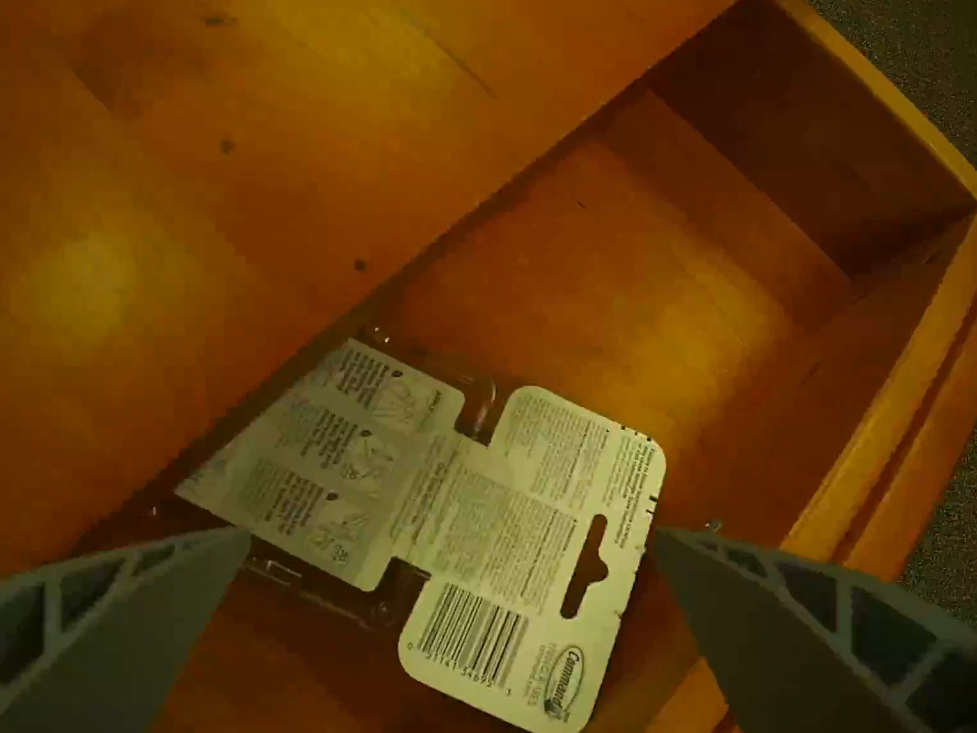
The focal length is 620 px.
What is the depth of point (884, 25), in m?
1.141
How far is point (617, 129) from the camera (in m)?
0.282
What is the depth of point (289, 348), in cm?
12.5
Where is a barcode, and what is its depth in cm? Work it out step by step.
Location: (476, 637)
Opposite edges: (429, 617), (516, 655)
Span in pixels = sqrt((516 - 429)^2 + (655 - 617)^2) = 95 px
Physical span ≈ 2.8 cm
Distance = focal length * physical span / span in pixels = 620 * 2.8 / 95 = 18.3 cm
